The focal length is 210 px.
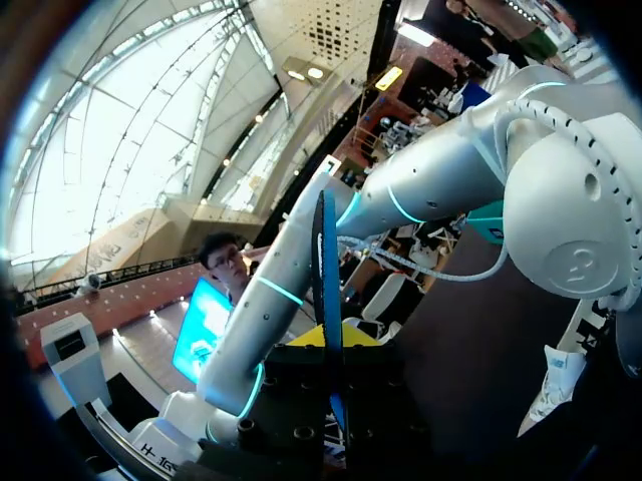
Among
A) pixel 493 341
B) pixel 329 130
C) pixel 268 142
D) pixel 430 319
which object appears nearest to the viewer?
pixel 493 341

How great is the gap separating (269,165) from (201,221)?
9.030 feet

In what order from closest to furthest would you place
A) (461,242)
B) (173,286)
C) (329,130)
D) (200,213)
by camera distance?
(461,242)
(173,286)
(200,213)
(329,130)

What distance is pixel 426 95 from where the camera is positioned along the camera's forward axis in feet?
15.213

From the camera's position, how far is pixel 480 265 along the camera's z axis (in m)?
0.614

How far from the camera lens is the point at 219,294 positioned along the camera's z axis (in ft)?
3.818

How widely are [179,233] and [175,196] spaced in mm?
1001

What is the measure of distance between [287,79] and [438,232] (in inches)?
233.05

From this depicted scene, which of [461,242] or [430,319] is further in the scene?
[461,242]

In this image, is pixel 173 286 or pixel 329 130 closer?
pixel 173 286

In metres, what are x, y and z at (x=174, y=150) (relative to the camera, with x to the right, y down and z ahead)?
(-3.355, -1.997, 3.109)

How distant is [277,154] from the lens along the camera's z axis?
19.978ft

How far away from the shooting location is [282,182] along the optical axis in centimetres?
699.9

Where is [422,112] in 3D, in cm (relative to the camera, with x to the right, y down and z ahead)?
(220.4, -336.9, 420.6)

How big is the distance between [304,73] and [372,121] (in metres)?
2.721

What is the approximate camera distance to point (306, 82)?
4878 millimetres

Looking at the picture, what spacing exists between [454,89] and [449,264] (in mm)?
6646

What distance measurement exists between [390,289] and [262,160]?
5.940 metres

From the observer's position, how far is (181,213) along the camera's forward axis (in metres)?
4.210

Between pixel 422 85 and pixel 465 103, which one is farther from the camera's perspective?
pixel 422 85

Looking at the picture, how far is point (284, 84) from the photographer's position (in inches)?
184.11

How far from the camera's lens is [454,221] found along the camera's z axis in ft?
5.497

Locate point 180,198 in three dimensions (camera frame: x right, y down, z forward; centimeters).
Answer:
(-372.2, -114.5, 398.6)
